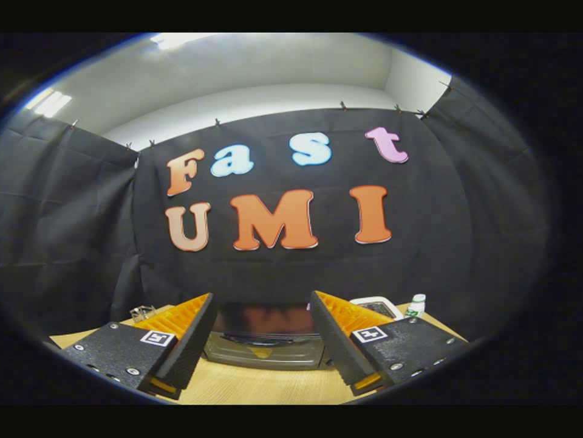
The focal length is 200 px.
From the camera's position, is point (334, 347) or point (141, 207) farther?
point (141, 207)

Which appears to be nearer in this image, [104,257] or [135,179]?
[104,257]

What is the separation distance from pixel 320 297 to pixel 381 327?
60 mm

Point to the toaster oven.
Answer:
[265, 341]

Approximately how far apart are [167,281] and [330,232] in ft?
3.217

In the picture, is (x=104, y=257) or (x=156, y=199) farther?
(x=156, y=199)

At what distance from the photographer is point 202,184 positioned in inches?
39.27

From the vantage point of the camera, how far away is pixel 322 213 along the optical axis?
899 millimetres

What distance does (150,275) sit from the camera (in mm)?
983

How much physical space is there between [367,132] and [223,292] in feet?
4.006

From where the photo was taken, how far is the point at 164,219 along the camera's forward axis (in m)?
1.010

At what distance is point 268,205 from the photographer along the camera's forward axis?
0.934m

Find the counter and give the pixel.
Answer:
[257, 386]

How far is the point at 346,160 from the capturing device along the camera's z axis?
3.002ft

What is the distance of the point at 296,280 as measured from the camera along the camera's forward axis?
87.7 centimetres

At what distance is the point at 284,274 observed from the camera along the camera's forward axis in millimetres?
888

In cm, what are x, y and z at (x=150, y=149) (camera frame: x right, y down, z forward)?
(-99.9, -60.8, 109.8)

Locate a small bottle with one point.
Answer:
(416,304)

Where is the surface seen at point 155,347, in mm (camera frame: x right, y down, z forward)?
(-55, 63, 52)

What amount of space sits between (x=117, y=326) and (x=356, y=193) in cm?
94.2
